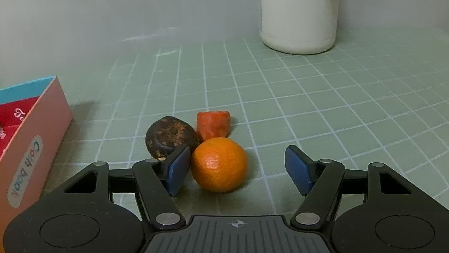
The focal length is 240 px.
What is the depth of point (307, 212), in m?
0.064
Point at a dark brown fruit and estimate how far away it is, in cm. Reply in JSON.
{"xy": [168, 133], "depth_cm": 17.9}
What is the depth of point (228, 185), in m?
0.146
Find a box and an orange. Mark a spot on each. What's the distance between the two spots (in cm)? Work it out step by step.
Box: pixel (46, 120), depth ≈ 17.8 cm
Orange: pixel (217, 162), depth ≈ 14.5 cm
Difference across the image ≈ 17.7 cm
Depth difference = 17.8 - 14.5 = 3.3 cm
Straight-line distance = sqrt(difference across the image^2 + depth difference^2) = sqrt(17.7^2 + 3.3^2) = 18.0 cm
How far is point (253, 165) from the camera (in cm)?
17.9
